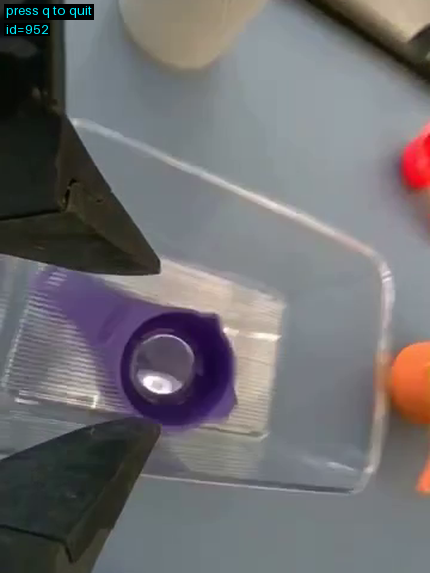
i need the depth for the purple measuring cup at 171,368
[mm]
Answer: Approx. 272mm
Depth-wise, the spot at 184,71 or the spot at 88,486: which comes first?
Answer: The spot at 88,486
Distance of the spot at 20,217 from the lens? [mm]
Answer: Approx. 62mm
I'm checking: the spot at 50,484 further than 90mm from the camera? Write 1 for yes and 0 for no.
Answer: 0
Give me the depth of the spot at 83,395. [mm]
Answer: Approx. 252mm
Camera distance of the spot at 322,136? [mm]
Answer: Approx. 401mm
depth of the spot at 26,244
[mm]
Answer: Approx. 76mm
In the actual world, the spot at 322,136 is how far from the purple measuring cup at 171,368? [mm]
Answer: Approx. 282mm
